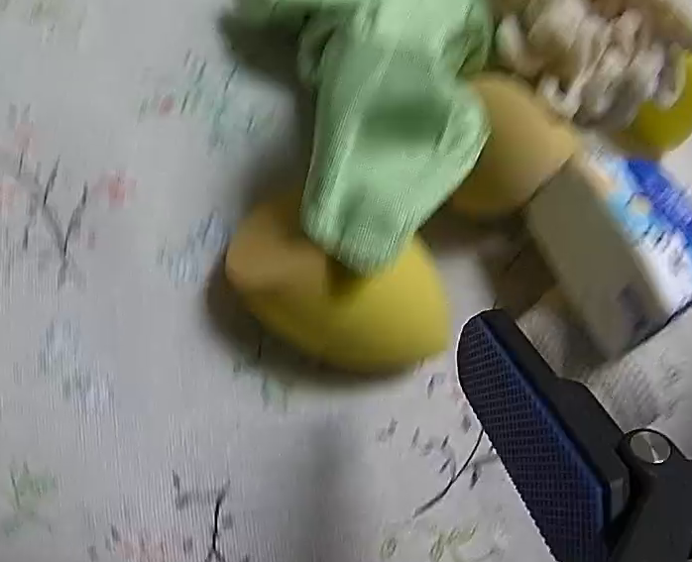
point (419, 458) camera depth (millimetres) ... 164
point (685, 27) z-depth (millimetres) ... 162
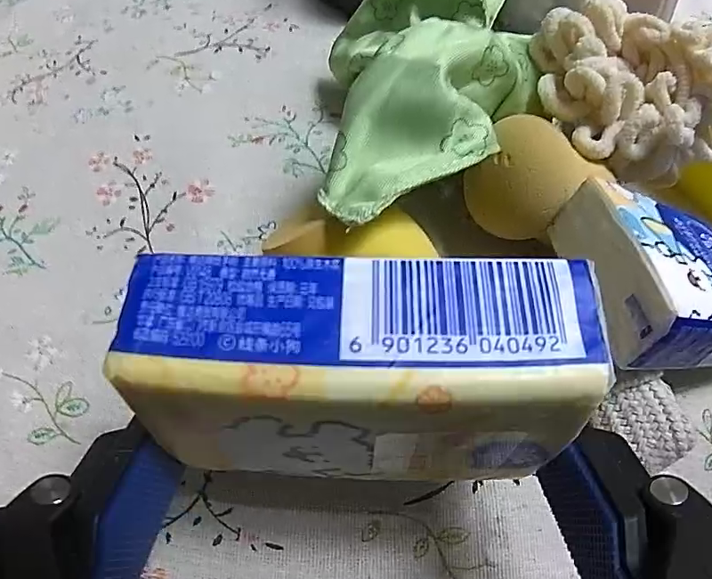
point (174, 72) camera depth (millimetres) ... 223
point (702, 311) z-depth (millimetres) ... 120
